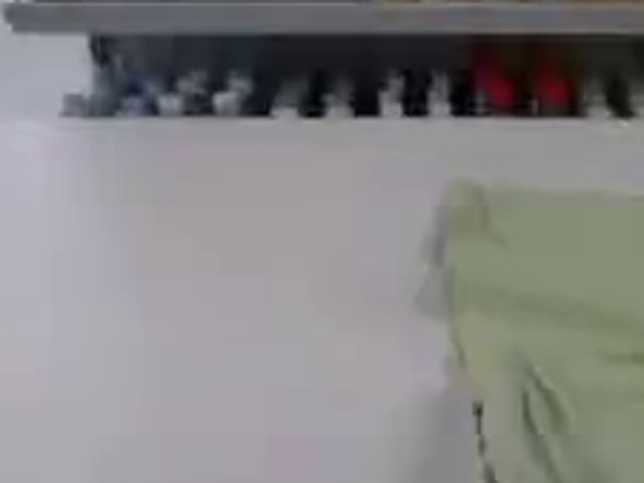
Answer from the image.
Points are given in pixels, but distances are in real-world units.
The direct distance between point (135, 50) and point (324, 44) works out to 0.294 metres.
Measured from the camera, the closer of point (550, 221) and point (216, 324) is point (216, 324).
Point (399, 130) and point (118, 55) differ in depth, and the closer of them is point (399, 130).
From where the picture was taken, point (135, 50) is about 1.569 metres away.
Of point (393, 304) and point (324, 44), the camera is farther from point (324, 44).
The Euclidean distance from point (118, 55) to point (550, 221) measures 1.246 metres.
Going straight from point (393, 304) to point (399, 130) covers 0.214 metres.
